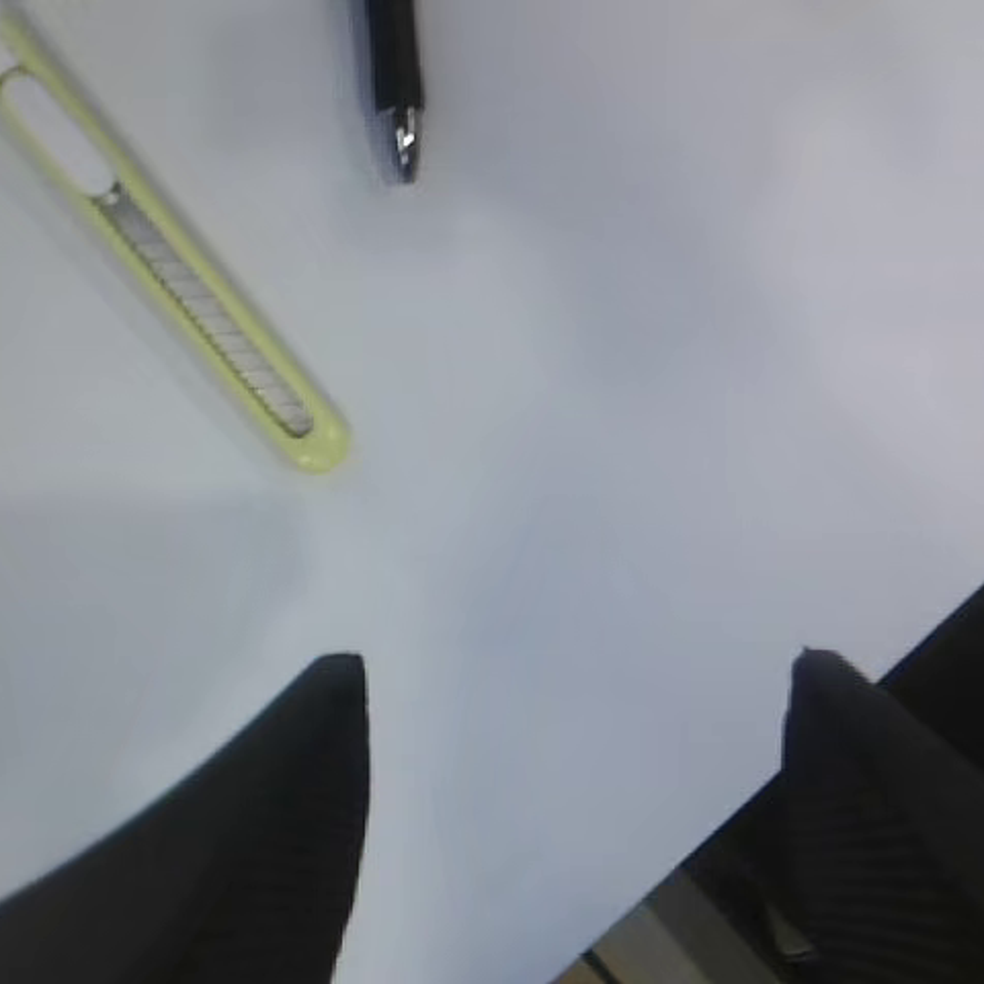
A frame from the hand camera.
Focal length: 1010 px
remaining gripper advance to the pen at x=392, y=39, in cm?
14.7 cm.

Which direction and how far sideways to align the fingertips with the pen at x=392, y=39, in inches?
Left 1.6 in.

